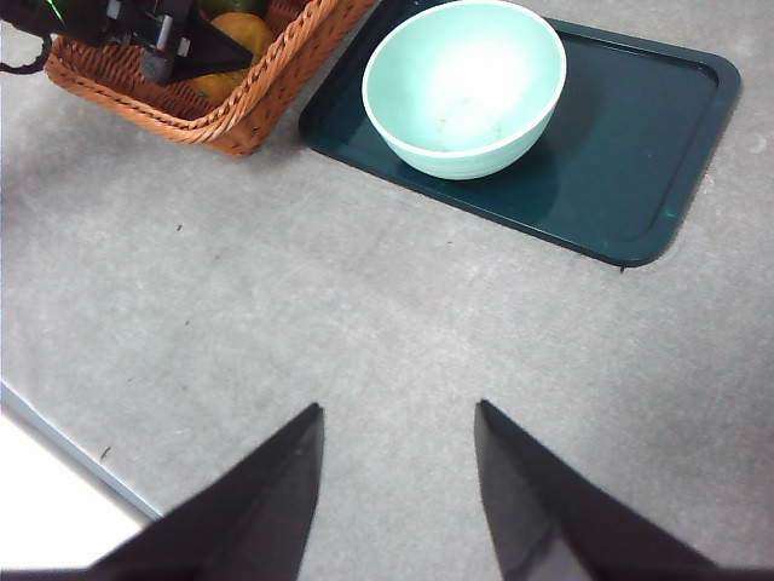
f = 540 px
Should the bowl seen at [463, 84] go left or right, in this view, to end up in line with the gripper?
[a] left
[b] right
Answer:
a
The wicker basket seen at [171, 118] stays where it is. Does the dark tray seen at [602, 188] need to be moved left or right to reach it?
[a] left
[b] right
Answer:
a
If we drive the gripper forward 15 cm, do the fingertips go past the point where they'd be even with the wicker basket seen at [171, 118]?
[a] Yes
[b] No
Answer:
b
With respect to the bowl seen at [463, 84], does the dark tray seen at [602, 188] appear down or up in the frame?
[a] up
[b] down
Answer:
b
